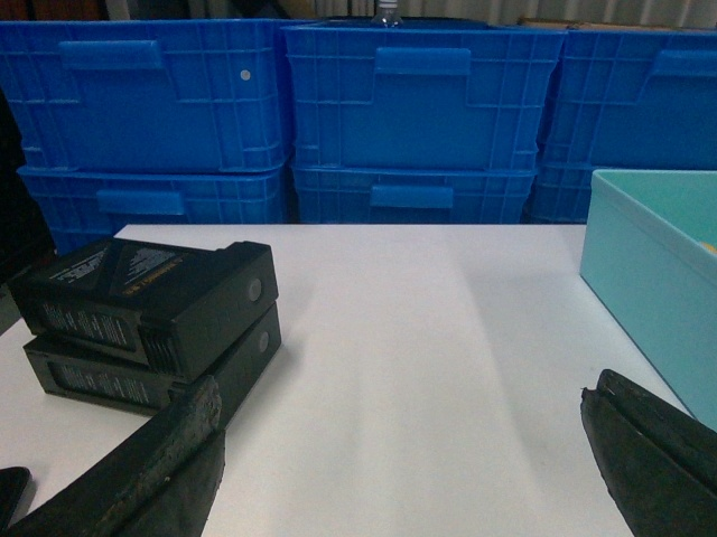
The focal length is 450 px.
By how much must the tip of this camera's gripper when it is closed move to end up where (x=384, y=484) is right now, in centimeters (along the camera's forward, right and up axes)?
(14.8, -0.1, -9.0)

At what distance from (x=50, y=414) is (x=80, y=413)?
18 mm

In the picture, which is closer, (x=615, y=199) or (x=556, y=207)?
(x=615, y=199)

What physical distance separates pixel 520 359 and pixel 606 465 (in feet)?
0.840

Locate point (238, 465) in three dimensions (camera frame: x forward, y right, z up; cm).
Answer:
(25.7, -7.6, -10.6)

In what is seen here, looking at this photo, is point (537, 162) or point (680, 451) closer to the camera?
point (680, 451)

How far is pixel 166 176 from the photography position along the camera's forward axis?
537 mm

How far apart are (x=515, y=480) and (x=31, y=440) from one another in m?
0.286

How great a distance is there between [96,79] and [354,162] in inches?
11.65

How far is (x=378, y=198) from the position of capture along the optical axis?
1.889 feet

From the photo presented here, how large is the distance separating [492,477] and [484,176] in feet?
1.316

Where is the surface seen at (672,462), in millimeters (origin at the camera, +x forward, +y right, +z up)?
(77, 52, -31)

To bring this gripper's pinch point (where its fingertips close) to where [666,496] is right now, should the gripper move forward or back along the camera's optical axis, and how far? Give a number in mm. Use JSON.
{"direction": "back", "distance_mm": 21}

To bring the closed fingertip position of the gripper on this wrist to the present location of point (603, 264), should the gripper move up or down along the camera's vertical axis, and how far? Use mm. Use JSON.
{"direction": "up", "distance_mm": 37}

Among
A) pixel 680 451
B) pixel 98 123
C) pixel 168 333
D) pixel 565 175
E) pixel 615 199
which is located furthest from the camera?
pixel 565 175

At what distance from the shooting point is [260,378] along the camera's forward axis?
0.319m

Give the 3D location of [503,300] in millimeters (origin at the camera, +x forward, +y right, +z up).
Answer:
(410, 120, -18)

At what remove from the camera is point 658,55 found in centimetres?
51.2

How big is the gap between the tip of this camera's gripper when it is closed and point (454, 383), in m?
0.229

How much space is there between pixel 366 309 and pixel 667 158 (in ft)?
1.516

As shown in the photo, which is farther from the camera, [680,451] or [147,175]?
[147,175]

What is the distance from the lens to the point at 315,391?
310 millimetres

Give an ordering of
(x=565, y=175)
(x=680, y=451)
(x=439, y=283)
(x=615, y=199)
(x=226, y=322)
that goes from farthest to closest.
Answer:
1. (x=565, y=175)
2. (x=439, y=283)
3. (x=615, y=199)
4. (x=226, y=322)
5. (x=680, y=451)

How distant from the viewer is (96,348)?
10.41 inches

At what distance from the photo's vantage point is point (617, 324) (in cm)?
37.9

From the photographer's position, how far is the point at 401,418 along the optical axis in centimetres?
28.9

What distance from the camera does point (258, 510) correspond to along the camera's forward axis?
0.769 ft
